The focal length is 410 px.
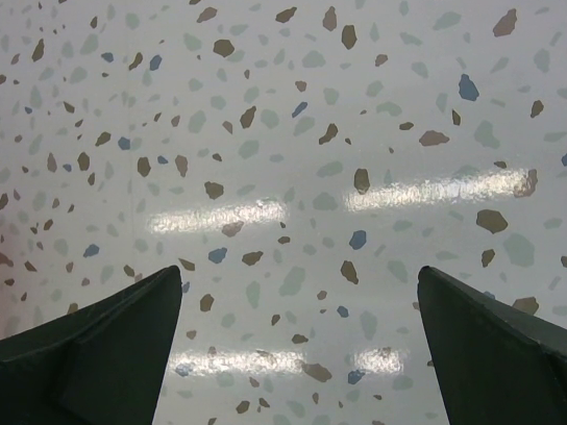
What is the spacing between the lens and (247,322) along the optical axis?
1.110ft

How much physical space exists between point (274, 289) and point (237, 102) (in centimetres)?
16.4

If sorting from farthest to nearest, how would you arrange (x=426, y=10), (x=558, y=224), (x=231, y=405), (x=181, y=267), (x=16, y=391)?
(x=181, y=267)
(x=231, y=405)
(x=426, y=10)
(x=558, y=224)
(x=16, y=391)

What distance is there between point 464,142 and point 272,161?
0.15 meters

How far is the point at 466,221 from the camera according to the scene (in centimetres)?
29.0

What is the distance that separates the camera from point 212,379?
34.4cm

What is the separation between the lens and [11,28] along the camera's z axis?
18.18 inches

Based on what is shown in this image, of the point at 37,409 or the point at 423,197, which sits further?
the point at 423,197

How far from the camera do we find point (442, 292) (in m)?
0.12

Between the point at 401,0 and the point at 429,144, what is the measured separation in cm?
11.8

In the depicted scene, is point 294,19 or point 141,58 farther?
point 141,58

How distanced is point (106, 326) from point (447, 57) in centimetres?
30.4

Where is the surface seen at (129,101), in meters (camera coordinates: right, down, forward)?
(-0.146, -0.106, 0.400)

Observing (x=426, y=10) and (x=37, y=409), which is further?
(x=426, y=10)

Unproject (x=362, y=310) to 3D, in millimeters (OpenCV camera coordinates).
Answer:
(60, 75, 308)

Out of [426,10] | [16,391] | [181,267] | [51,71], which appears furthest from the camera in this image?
[51,71]

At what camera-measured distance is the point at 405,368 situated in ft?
0.96

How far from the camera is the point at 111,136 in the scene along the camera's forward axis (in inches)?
15.88

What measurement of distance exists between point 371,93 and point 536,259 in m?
0.17

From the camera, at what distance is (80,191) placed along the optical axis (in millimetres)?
409

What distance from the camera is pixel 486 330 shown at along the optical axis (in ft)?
0.30

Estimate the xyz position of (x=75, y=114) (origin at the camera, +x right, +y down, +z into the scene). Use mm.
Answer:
(-208, -98, 421)

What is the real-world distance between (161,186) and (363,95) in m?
0.20
